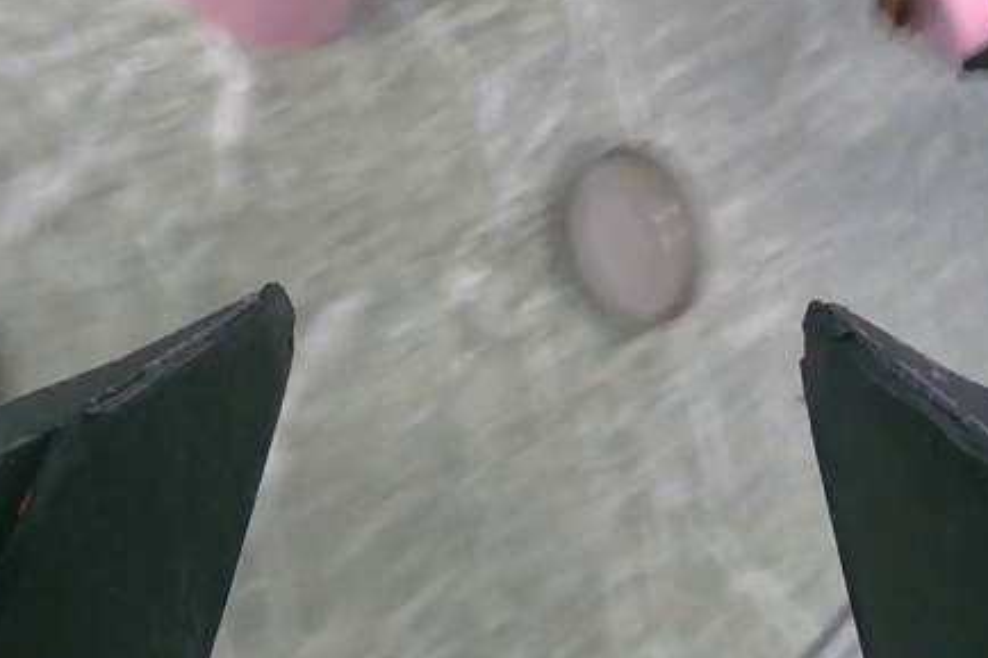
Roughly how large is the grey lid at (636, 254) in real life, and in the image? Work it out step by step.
Actual size ≈ 11.1 cm
Endpoints: (605, 153), (658, 323)
Size in pixels = √((658 - 605)² + (323 - 153)²) = 178 px
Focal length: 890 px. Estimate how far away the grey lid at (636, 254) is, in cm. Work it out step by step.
Distance from the camera = focal length × actual size / size in pixels = 890 × 11.1 / 178 = 55.5 cm
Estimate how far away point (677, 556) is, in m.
0.503
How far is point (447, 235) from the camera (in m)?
0.497
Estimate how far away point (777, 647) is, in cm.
51.6
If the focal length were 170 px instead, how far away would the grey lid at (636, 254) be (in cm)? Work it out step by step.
Distance from the camera = focal length × actual size / size in pixels = 170 × 11.1 / 178 = 10.6 cm
